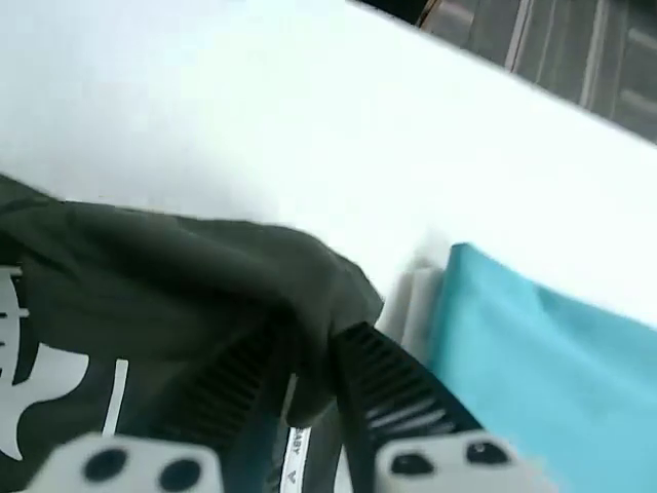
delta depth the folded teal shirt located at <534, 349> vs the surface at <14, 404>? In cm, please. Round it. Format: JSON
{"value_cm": 3}
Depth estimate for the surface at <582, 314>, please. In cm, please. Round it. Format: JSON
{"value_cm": 24}
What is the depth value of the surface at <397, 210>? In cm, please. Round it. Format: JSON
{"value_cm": 26}
